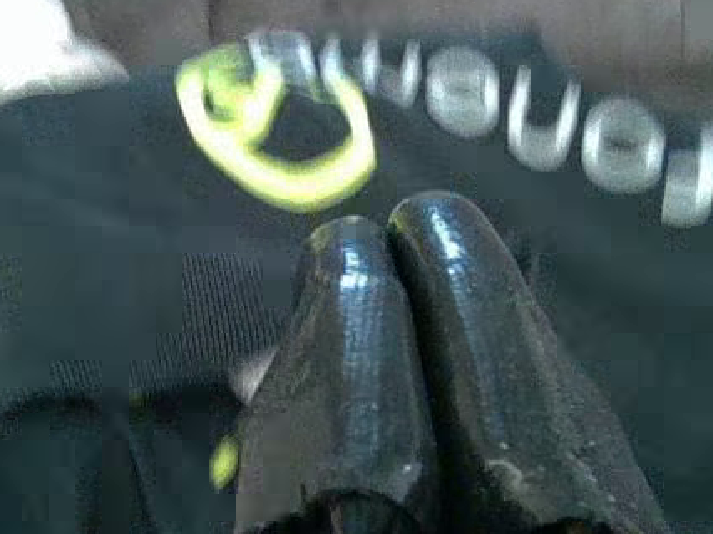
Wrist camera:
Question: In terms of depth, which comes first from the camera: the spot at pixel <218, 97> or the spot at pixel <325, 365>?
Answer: the spot at pixel <325, 365>

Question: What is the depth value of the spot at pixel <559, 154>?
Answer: ~6.2in

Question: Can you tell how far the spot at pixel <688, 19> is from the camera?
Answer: ~33.9in

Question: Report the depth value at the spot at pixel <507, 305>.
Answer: ~2.7in

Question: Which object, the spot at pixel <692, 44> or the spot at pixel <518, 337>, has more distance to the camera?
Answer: the spot at pixel <692, 44>

